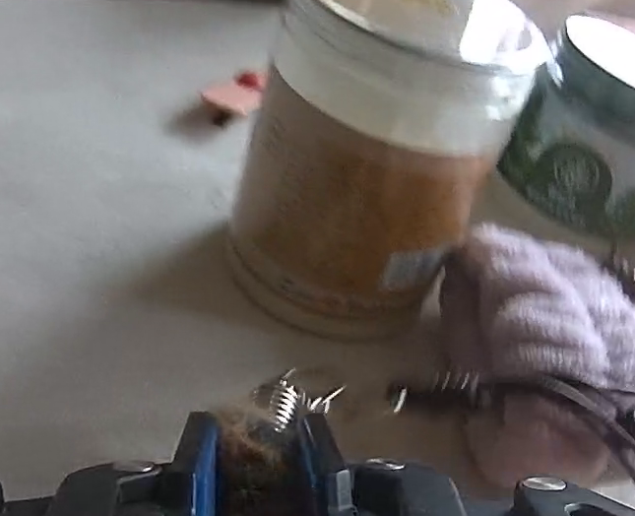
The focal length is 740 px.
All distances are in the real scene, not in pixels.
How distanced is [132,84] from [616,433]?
9.58 inches

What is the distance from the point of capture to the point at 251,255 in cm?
23.0

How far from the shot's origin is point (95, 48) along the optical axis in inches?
12.93

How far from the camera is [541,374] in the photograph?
0.611ft

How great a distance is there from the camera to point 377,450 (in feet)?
0.663

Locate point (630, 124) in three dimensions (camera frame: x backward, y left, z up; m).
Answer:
(-0.271, -0.125, 0.052)

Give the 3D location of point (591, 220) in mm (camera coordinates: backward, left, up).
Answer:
(-288, -113, 15)

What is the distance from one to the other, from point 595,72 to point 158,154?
17.5 centimetres

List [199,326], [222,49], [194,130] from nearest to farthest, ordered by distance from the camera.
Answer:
[199,326], [194,130], [222,49]

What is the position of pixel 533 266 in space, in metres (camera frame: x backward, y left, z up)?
(-0.215, -0.065, -0.002)

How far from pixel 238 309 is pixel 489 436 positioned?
0.282 ft

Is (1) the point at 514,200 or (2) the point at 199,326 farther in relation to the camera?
(1) the point at 514,200

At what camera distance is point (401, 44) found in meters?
0.172

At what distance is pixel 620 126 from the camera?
0.892 ft

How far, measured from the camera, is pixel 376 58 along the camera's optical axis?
0.175m

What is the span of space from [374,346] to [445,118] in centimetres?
8.1

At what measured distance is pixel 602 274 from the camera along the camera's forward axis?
0.745 ft

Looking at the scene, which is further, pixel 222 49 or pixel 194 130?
pixel 222 49

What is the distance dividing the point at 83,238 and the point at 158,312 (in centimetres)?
4.0

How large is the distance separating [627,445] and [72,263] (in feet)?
0.570

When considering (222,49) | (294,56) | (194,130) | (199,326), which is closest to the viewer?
(294,56)

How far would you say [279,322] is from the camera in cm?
22.9
